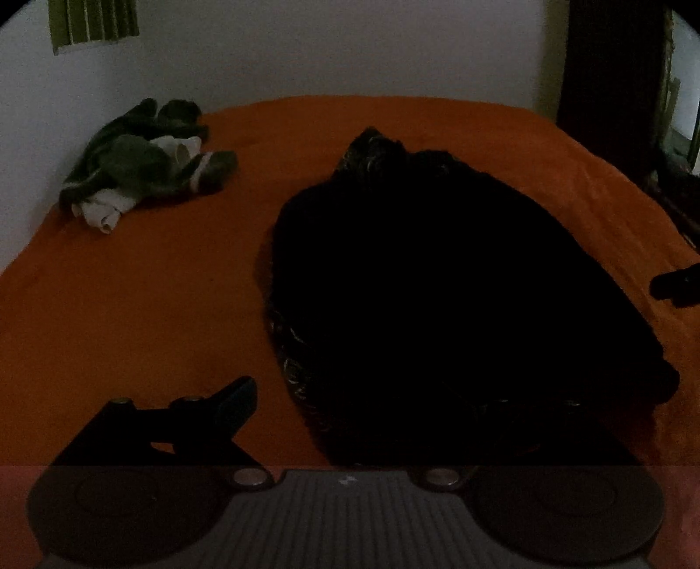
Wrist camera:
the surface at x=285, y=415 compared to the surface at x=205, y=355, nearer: The surface at x=285, y=415
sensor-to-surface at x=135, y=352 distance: 273 mm
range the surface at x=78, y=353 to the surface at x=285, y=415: 253 mm
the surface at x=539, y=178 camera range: 534 mm
